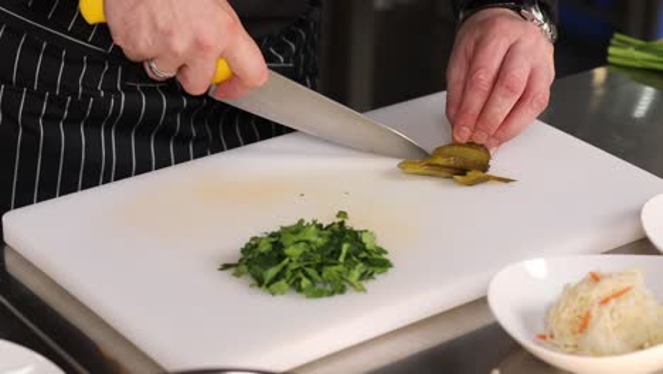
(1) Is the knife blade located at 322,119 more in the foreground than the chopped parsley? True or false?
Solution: False
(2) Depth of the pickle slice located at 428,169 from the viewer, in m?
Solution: 1.56 m
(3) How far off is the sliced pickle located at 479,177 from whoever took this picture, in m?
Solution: 1.55 m
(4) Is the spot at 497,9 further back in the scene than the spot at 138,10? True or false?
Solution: True
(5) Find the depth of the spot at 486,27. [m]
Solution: 1.72 m
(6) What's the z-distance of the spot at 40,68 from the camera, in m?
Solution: 1.74 m
